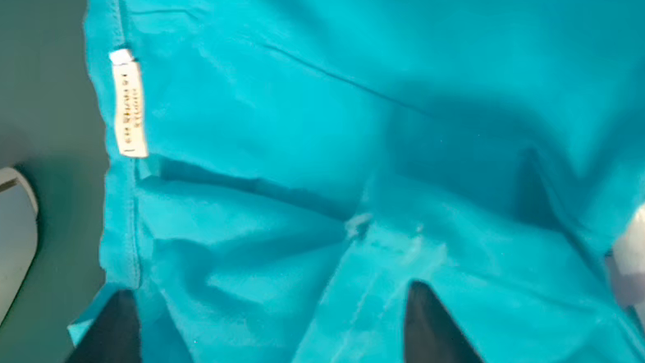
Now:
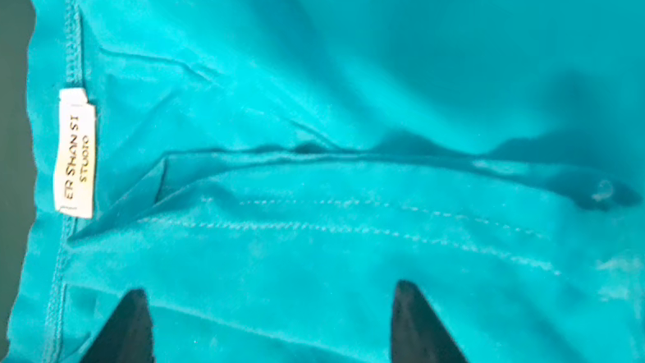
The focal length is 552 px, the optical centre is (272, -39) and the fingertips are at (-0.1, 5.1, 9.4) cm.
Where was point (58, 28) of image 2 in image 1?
[103, 3]
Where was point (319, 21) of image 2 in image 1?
out of view
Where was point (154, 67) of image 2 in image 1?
[169, 18]
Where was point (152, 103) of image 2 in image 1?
[174, 50]
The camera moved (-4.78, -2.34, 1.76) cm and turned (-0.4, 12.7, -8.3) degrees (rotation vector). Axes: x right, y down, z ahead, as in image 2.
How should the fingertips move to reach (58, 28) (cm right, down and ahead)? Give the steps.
Match in image 1: (103, 3)
Lens distortion: small
Corrected for the turn = (103, 3) rotated by (0.4, -12.7, 8.3) degrees = (-47, -34)
Parallax in x = -47 − 58 = -105 px
Pixels from centre = -47 − 272 = -319 px
Depth = (focal length × move right − pixels from centre × move ahead) / parallax = (552 × (-4.78) − (-319) × 1.76) / (-105) = (-2638.56 − (-561.44)) / (-105) = -2077.12 / (-105) = 19.8 cm
Right of the camera ≈ -7.7 cm
Down from the camera ≈ 2.2 cm
Offset = (right, down, depth) − fingertips = (-7.7, 2.2, 19.8) − (-0.1, 5.1, 9.4) = (-7.6, -2.9, 10.4) cm
Between the fingers? no
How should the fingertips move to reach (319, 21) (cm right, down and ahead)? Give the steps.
Match in image 1: out of view, so can't triangulate
Depth ≈ 15.5 cm
Right of the camera = (x − centre x) × depth / focal length = (319 − 272) × 15.5 / 552 = 1.3 cm
Down from the camera = (y − centre y) × depth / focal length = (21 − (-39)) × 15.5 / 552 = 1.7 cm
Offset = (right, down, depth) − fingertips = (1.3, 1.7, 15.5) − (-0.1, 5.1, 9.4) = (1.4, -3.4, 6.1) cm
Between the fingers? no
